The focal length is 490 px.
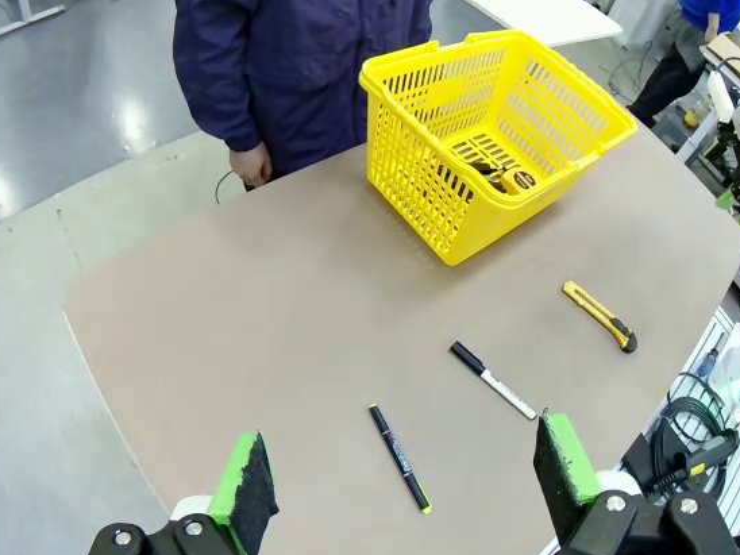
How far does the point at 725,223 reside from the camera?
887mm

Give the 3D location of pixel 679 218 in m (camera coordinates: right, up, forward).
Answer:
(0.623, 0.128, 0.844)

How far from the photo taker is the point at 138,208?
1.676 m

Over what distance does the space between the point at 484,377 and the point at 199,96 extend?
0.621 metres

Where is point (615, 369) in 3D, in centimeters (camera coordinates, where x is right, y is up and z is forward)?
(35.0, -12.8, 62.8)

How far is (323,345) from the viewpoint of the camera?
565 mm

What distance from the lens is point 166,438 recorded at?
0.472 metres

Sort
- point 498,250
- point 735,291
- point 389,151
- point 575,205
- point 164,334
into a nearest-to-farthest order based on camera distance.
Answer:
1. point 164,334
2. point 389,151
3. point 498,250
4. point 575,205
5. point 735,291

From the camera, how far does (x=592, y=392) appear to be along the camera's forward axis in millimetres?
602

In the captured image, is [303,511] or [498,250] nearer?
[303,511]

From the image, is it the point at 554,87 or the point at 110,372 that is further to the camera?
the point at 554,87

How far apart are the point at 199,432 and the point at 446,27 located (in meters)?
2.605

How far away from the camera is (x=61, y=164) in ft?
5.619

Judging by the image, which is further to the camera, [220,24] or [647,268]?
[647,268]

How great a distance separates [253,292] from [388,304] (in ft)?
0.552

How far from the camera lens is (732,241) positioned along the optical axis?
0.861 m

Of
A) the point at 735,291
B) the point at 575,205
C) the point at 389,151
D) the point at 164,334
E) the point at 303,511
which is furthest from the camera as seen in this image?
the point at 735,291

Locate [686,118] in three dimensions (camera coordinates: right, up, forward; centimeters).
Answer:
(157.5, 82.2, 200.0)

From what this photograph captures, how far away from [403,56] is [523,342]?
1.322 feet

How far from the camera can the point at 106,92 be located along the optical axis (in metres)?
1.959

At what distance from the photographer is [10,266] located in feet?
4.759

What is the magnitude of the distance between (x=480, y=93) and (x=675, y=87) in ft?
6.326

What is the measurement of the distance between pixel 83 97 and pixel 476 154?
200.6 cm
